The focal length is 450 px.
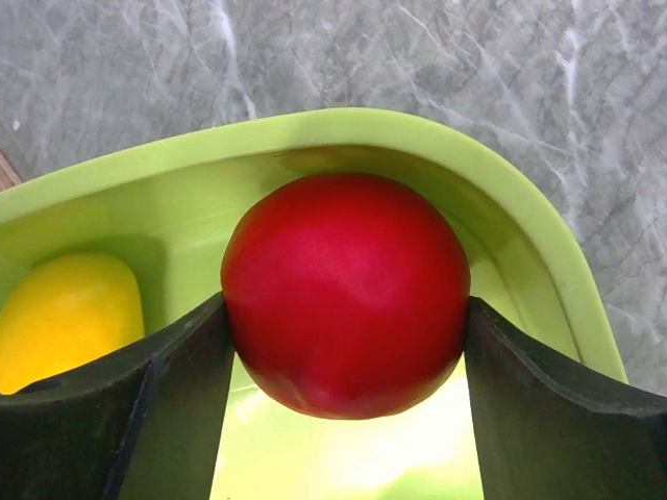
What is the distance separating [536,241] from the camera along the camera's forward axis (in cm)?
9.6

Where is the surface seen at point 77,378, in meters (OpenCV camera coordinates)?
(-0.044, 0.022, 0.081)

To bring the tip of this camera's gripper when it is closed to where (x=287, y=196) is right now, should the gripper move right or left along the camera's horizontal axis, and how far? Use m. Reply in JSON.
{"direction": "left", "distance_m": 0.019}

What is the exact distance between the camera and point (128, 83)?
0.223 metres

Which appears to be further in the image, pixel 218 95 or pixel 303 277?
pixel 218 95

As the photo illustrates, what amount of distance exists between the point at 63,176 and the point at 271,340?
7.1 cm

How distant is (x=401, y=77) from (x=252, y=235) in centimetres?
10.0

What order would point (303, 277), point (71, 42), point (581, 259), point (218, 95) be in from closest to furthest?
point (581, 259) → point (303, 277) → point (218, 95) → point (71, 42)

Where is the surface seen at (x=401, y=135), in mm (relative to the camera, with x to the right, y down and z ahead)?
(16, -26, 102)

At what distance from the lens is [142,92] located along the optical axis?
22.1cm

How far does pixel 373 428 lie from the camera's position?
0.199 metres

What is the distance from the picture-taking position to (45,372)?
0.582 feet

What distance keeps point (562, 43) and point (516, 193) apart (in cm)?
10.2

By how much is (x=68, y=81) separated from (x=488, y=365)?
239mm

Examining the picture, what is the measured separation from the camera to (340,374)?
0.115 m

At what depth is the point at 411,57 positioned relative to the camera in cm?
18.0

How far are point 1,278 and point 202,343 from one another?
4.83 inches

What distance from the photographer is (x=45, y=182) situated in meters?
0.128

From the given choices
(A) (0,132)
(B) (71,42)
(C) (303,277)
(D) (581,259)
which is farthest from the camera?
(A) (0,132)

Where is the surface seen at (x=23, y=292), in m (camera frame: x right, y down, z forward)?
(-0.117, 0.016, 0.180)

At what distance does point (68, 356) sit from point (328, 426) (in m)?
0.109

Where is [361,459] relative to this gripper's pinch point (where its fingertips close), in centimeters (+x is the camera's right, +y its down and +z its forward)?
(0.6, 7.7, 5.5)

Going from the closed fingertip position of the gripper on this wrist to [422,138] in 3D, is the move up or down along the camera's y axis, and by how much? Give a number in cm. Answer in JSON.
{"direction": "up", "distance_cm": 4.3}

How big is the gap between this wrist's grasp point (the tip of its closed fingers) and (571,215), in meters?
0.094

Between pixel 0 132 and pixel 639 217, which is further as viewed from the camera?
pixel 0 132

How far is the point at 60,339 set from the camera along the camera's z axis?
17.6cm

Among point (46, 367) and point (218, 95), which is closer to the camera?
point (46, 367)
